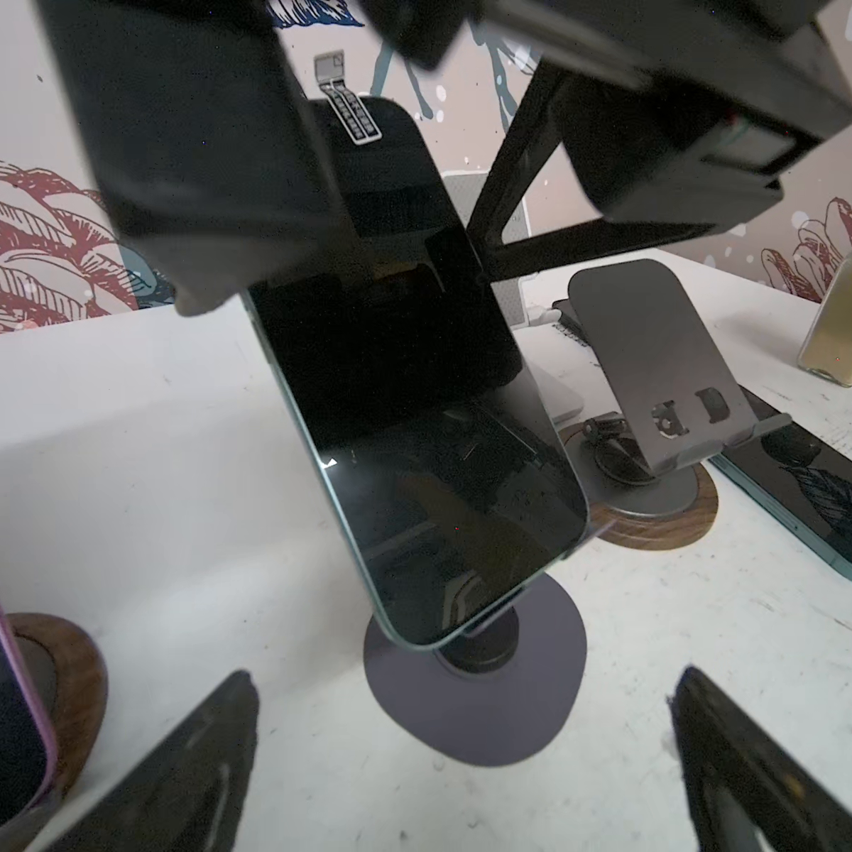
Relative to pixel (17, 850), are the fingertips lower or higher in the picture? Higher
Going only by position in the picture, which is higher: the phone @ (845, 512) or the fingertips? The phone @ (845, 512)
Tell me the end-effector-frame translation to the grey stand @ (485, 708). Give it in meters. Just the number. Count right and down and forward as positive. 0.01, 0.07, 0.04
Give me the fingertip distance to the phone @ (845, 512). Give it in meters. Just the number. 0.25
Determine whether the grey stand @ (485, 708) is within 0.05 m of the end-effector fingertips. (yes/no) No
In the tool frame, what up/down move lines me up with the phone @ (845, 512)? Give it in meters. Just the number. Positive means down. 0.06
